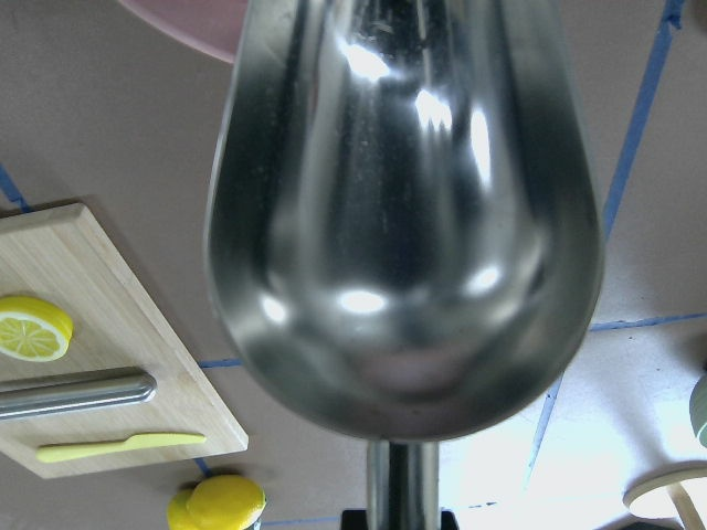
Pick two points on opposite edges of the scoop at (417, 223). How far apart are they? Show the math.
Real size ≈ 7.5 cm
Edge pixels: (208, 223), (598, 223)
Size in the image = 598 − 208 = 390 px
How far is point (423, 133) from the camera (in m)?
0.09
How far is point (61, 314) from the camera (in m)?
0.38
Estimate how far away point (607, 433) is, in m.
0.60
